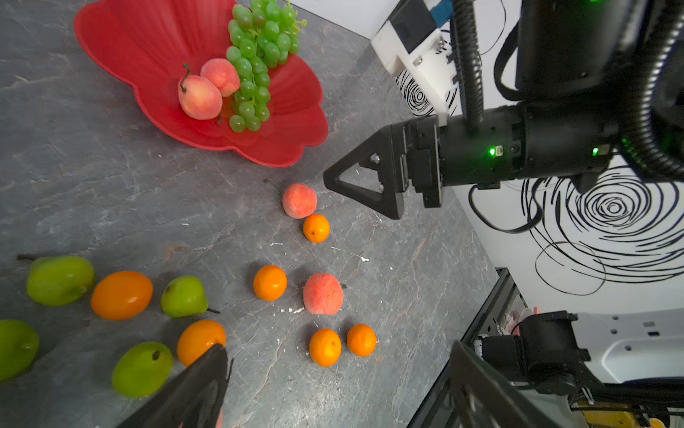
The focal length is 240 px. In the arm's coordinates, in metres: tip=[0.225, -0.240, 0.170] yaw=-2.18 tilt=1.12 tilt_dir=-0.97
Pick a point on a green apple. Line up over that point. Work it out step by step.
Green apple: pixel (60, 280)
Going straight down, the gripper lands at: (228, 361)
Gap right in the image ≈ -0.118 m
Gap up in the image ≈ 0.040 m
Image right, in the arm's axes = (cos(yaw), sin(yaw)) = (cos(-2.18), sin(-2.18)) = (-0.572, -0.820)
Image up, in the arm's axes = (-sin(yaw), cos(yaw)) = (0.820, -0.572)
Move = gap right × image right + gap up × image up = -0.118 × (-0.572, -0.820) + 0.040 × (0.820, -0.572) = (0.100, 0.074) m
Goal = tip + move = (0.225, -0.240) + (0.100, 0.074) = (0.325, -0.166) m
Length of the move = √(0.100² + 0.074²) = 0.124 m
Lined up before the move (within 0.02 m)? 0.124 ≥ 0.02, so no
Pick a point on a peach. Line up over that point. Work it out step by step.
Peach: pixel (324, 296)
Going straight down, the gripper lands at: (228, 361)
Gap right in the image ≈ 0.072 m
Gap up in the image ≈ 0.054 m
Image right, in the arm's axes = (cos(yaw), sin(yaw)) = (cos(-2.18), sin(-2.18)) = (-0.572, -0.820)
Image up, in the arm's axes = (-sin(yaw), cos(yaw)) = (0.820, -0.572)
Move = gap right × image right + gap up × image up = 0.072 × (-0.572, -0.820) + 0.054 × (0.820, -0.572) = (0.003, -0.090) m
Goal = tip + move = (0.225, -0.240) + (0.003, -0.090) = (0.228, -0.330) m
Length of the move = √(0.003² + (-0.090)²) = 0.090 m
Lined up before the move (within 0.02 m)? 0.090 ≥ 0.02, so no
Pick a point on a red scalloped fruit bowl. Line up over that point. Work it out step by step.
Red scalloped fruit bowl: pixel (139, 37)
Going straight down, the gripper lands at: (228, 361)
Gap right in the image ≈ -0.158 m
Gap up in the image ≈ 0.275 m
Image right, in the arm's axes = (cos(yaw), sin(yaw)) = (cos(-2.18), sin(-2.18)) = (-0.572, -0.820)
Image up, in the arm's axes = (-sin(yaw), cos(yaw)) = (0.820, -0.572)
Move = gap right × image right + gap up × image up = -0.158 × (-0.572, -0.820) + 0.275 × (0.820, -0.572) = (0.316, -0.028) m
Goal = tip + move = (0.225, -0.240) + (0.316, -0.028) = (0.541, -0.268) m
Length of the move = √(0.316² + (-0.028)²) = 0.317 m
Lined up before the move (within 0.02 m)? 0.317 ≥ 0.02, so no
